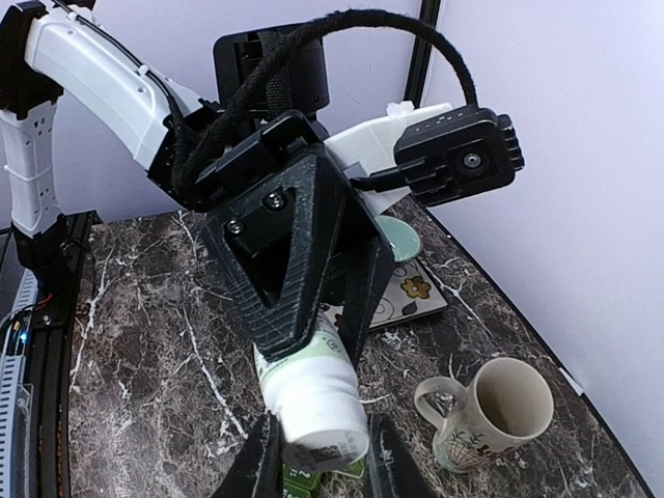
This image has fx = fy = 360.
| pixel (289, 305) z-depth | 4.3 in |
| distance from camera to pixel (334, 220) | 5.3 in |
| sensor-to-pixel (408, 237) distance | 23.0 in |
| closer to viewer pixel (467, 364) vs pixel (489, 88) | Pixel (467, 364) |
